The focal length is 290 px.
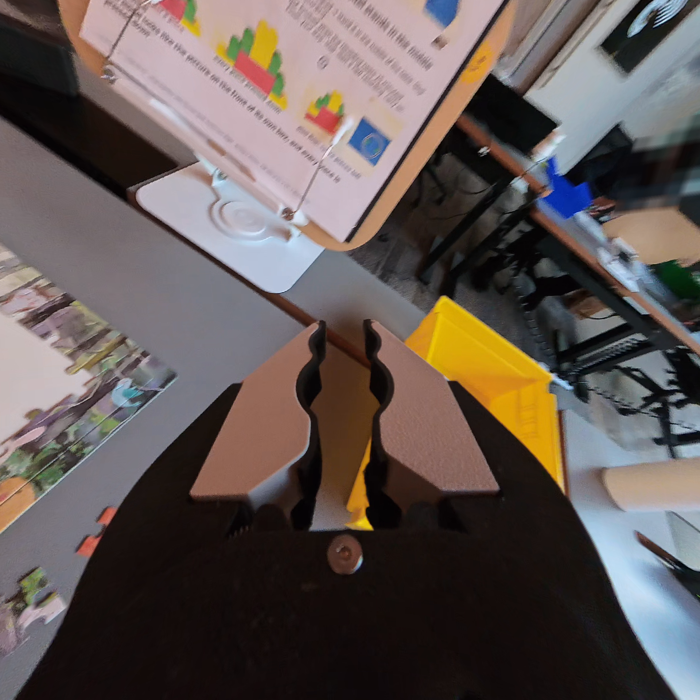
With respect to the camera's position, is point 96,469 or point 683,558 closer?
point 96,469

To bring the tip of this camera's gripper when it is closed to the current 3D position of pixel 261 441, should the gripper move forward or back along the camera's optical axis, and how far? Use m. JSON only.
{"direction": "back", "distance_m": 0.078}

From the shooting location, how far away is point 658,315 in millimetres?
1362

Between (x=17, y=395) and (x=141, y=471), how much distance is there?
0.378ft

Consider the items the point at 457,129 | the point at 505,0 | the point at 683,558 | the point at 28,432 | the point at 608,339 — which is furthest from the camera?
the point at 608,339

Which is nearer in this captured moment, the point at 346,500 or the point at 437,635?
the point at 437,635

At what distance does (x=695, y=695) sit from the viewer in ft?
1.278

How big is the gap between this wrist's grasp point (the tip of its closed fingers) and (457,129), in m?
1.486

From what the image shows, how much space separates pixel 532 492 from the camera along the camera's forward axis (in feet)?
0.209

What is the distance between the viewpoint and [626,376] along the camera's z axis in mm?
2522

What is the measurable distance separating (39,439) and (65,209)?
256 millimetres

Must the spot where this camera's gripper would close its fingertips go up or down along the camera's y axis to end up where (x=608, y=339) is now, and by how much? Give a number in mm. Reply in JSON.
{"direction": "up", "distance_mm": 55}

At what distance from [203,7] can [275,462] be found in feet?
1.190

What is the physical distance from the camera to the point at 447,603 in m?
0.045

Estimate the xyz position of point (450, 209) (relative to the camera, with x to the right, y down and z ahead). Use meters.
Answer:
(0.853, -1.196, 2.493)

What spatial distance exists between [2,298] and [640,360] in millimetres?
3831

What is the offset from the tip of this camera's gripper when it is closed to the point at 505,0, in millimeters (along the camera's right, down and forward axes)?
(108, -226, 48)

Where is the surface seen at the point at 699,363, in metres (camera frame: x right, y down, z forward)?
(2.422, 0.095, 2.035)

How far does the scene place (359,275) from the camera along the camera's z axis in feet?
1.657

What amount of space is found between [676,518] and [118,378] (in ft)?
3.092

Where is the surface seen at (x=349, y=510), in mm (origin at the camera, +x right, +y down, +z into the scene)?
(0, 172, 316)

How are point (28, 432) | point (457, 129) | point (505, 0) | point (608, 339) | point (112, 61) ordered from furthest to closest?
point (608, 339), point (457, 129), point (112, 61), point (28, 432), point (505, 0)

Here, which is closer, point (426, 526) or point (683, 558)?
point (426, 526)

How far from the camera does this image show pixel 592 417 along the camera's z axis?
1.983 meters

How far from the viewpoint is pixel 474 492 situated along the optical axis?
0.064 m

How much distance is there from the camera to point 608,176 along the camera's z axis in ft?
5.534

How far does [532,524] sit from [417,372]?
0.166 ft
